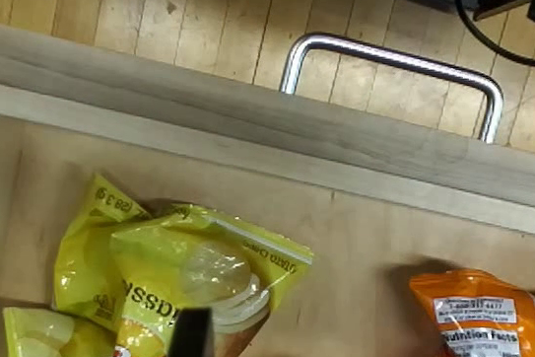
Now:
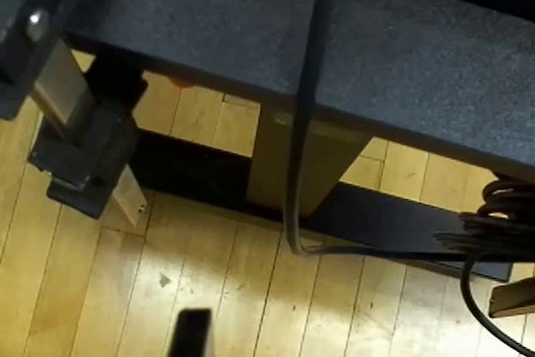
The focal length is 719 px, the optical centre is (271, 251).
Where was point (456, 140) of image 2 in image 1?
out of view
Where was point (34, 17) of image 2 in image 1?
out of view
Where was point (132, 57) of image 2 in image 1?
out of view
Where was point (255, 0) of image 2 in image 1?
out of view
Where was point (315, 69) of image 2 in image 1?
out of view
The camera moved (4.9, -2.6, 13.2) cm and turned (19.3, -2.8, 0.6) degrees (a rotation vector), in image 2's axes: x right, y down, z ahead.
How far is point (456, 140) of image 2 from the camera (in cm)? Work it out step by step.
Same point in image 1: out of view, so can't triangulate
Depth by eye ≈ 20.7 cm
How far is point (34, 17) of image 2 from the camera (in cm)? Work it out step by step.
Same point in image 1: out of view, so can't triangulate
Depth by eye ≈ 16.4 cm
